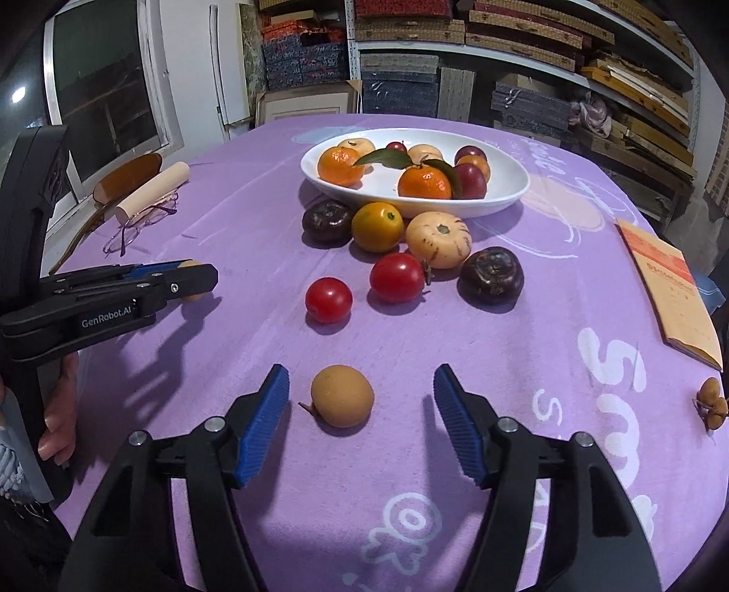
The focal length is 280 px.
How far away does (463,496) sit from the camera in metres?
0.10

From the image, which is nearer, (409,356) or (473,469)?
(473,469)

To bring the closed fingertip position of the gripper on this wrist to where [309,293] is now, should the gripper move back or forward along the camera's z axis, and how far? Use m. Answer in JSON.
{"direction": "forward", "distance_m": 0.032}

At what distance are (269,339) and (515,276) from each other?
16.1 centimetres

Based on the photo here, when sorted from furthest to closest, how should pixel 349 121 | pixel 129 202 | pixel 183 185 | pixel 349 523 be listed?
pixel 349 121 > pixel 183 185 > pixel 129 202 > pixel 349 523

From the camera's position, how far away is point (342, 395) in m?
0.12

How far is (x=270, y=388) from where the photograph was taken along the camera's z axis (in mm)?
98

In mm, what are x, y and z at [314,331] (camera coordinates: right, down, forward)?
(-27, 19, 166)

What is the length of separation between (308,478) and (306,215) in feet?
0.63

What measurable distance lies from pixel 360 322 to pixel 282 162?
34.0 cm

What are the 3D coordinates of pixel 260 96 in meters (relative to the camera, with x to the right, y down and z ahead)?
(-0.588, -1.206, 1.256)

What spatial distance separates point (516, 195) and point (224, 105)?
64.70 inches

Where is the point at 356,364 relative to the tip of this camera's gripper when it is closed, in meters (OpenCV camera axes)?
(-0.003, -0.001, 0.020)

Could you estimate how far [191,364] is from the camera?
15.1cm

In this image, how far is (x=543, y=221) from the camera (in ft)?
0.81

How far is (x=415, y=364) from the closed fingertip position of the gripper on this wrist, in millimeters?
34

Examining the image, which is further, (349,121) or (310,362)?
(349,121)

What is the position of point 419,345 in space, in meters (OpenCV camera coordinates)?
(0.034, 0.026, 0.155)

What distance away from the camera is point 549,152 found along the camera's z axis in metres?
0.47

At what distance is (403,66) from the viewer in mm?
1005

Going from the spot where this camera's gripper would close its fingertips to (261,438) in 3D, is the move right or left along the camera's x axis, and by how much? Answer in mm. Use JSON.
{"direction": "left", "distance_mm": 34}

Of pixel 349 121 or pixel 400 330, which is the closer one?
pixel 400 330

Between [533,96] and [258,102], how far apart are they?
4.862 ft

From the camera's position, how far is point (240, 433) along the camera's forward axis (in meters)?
0.07

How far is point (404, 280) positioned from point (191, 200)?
0.34 metres

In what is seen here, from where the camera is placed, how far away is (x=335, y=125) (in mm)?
562

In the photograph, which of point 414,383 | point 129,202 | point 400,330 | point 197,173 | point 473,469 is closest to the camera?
point 473,469
